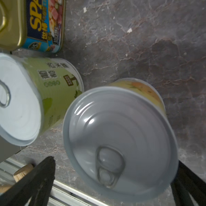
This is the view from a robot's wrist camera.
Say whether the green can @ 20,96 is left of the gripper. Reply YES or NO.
YES.
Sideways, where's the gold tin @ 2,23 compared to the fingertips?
0.088 m left.
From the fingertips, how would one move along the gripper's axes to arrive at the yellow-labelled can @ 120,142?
0.007 m right, 0.034 m up, 0.011 m back.
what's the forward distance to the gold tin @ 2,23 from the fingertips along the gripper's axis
Approximately 0.050 m.
